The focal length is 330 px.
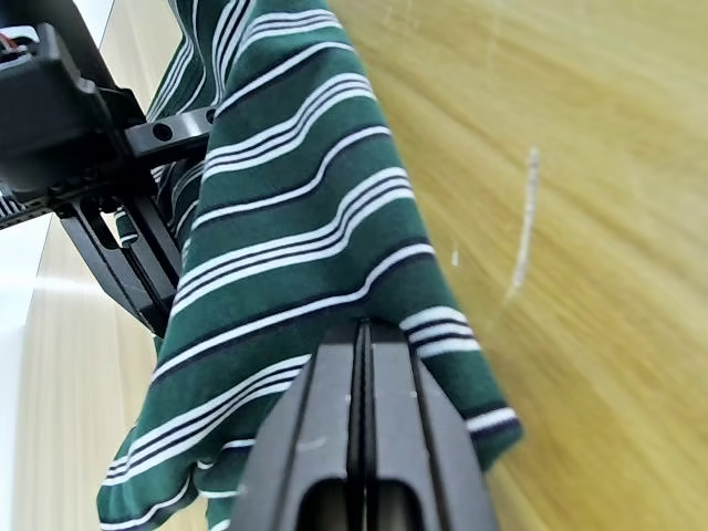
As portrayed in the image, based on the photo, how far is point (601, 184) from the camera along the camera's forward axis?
0.251 ft

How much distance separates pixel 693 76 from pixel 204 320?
0.419 ft

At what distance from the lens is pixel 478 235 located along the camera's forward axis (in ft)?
0.309

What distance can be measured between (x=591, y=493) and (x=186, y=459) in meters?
0.101

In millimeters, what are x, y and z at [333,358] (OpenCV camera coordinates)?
(-5, 15, 68)

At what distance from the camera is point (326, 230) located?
9.3 centimetres

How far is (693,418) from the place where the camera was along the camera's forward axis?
2.47 inches

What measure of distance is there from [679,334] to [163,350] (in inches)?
4.84

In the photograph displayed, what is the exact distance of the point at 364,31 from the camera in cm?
13.0

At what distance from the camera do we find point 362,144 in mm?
95

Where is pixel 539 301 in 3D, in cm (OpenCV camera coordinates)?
(4.4, 0.3, 8.2)

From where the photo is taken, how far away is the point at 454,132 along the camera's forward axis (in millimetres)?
102

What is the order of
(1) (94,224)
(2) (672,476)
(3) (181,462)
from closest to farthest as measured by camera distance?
(2) (672,476) → (3) (181,462) → (1) (94,224)

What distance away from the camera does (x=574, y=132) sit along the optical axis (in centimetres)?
8.1

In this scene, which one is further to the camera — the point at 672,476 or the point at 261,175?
the point at 261,175

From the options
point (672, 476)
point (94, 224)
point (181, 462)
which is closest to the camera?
point (672, 476)

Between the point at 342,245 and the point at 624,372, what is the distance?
0.070 m

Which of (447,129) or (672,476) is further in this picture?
(447,129)

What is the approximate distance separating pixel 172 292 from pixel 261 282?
3.17 inches

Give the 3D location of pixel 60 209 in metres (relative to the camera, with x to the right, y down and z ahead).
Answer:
(-0.123, -0.032, 0.138)

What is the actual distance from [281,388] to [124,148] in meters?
0.115

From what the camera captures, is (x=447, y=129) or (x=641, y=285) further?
(x=447, y=129)

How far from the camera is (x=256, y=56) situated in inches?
4.69
